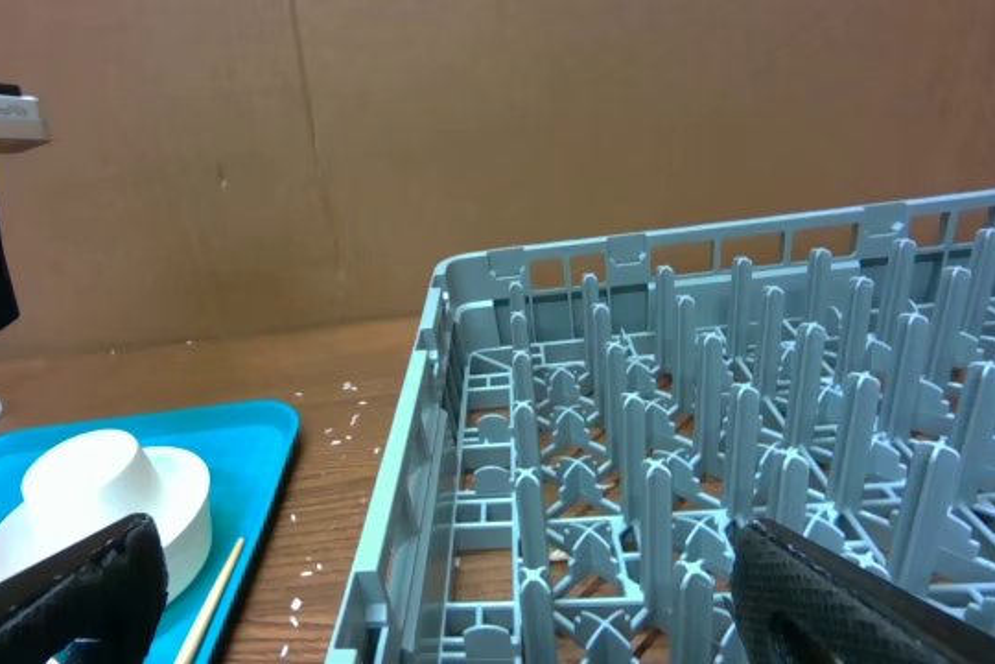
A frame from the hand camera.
Relative to my fingers, the grey rack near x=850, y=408 is on my right.
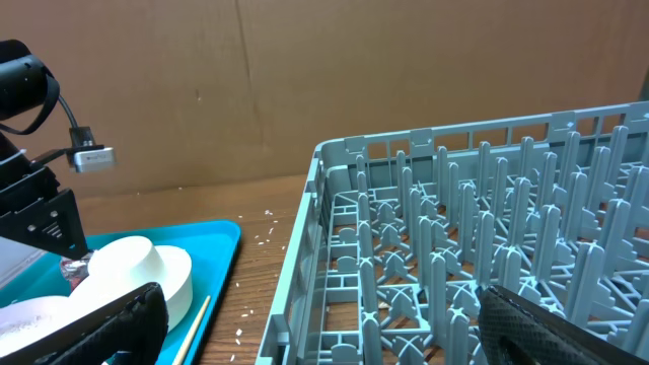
Relative to my fingers, the teal tray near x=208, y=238 is on my left.
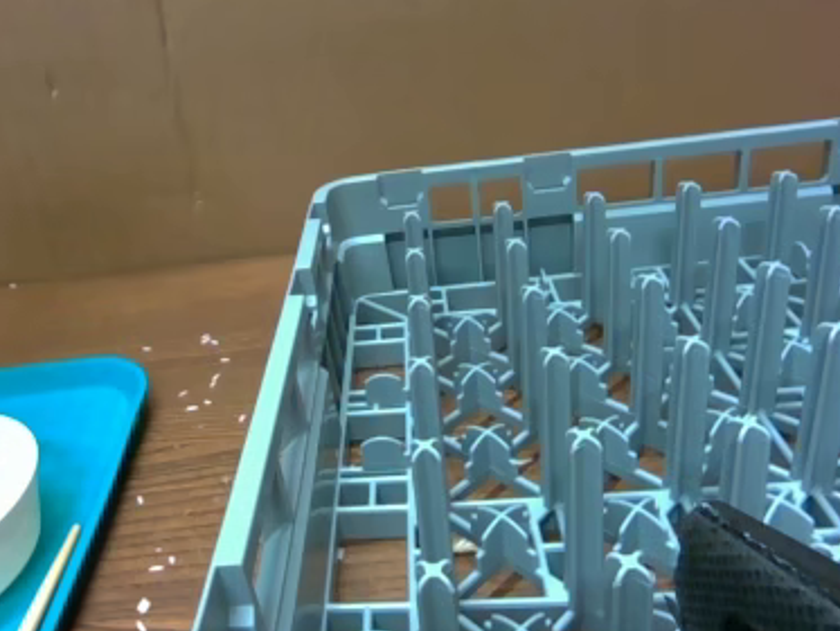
Relative to my fingers, the teal tray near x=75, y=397 is on my left.
